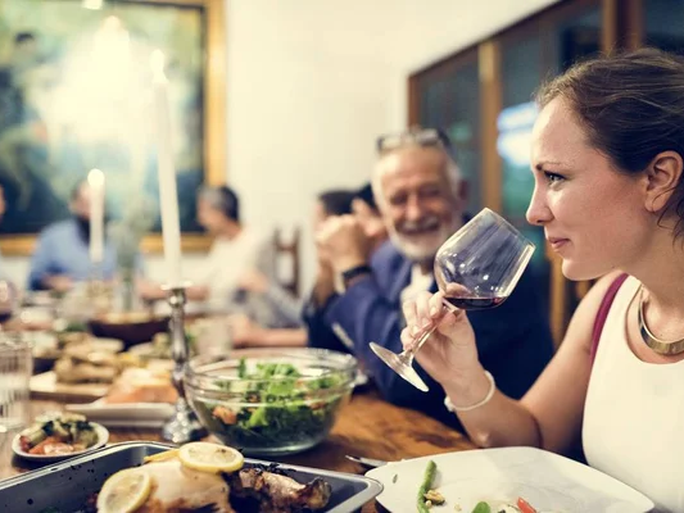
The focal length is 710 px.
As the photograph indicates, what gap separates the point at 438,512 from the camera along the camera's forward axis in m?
0.86

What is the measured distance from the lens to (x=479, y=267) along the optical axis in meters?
0.99

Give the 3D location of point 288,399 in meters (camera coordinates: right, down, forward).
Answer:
(-0.08, 0.22, 1.09)

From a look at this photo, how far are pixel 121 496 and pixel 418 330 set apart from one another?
519mm

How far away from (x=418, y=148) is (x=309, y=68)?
3.72 meters

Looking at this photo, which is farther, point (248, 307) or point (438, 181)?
point (248, 307)

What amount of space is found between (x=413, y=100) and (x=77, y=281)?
9.22 ft

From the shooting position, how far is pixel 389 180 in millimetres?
2022

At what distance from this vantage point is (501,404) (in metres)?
1.23

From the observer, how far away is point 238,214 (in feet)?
15.2

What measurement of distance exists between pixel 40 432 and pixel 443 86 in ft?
14.5

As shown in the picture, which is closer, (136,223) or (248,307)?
(248,307)

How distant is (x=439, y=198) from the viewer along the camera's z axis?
2005 mm

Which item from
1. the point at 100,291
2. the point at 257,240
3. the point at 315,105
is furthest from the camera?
the point at 315,105

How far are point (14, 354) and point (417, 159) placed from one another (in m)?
1.14

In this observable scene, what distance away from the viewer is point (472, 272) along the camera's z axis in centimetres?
100

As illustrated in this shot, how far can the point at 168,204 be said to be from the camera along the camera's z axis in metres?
1.18

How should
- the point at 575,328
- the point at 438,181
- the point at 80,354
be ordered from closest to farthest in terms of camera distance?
the point at 575,328 < the point at 80,354 < the point at 438,181

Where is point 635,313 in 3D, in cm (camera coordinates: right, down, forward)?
(50, 10, 119)

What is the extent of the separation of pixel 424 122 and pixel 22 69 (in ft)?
9.29

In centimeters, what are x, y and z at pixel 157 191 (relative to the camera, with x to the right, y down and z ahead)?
(-132, -46, 505)

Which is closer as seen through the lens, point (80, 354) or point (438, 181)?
point (80, 354)

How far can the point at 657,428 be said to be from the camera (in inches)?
41.2
